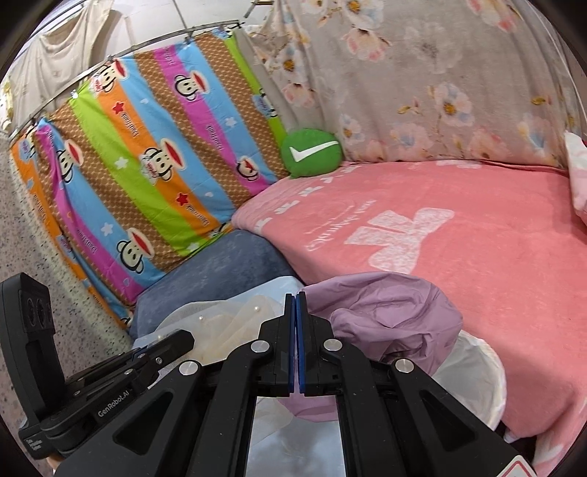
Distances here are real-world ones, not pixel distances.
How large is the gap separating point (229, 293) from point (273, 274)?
200 millimetres

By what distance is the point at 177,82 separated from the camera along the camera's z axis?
31.89 inches

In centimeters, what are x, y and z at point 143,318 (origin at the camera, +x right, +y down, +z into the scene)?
(-63.5, 30.0, 76.4)

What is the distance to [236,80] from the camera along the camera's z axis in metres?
0.98

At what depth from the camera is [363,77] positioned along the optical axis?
737 mm

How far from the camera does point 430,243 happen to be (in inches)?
17.34

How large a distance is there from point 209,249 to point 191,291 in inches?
13.86

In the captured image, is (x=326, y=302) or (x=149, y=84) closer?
(x=326, y=302)

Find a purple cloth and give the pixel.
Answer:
(388,315)

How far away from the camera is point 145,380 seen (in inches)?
3.73

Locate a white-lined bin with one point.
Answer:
[473, 374]

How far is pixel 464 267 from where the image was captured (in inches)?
13.69

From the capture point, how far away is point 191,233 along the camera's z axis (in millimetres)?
1076

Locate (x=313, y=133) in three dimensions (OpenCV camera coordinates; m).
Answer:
(0.109, -0.661, 1.208)

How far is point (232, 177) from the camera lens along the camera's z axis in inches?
44.52

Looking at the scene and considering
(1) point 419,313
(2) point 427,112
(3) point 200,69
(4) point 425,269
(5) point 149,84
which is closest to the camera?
(1) point 419,313

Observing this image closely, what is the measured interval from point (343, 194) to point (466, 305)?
0.64m

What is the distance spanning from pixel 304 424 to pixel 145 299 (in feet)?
3.20

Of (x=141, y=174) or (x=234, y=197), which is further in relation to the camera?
(x=234, y=197)
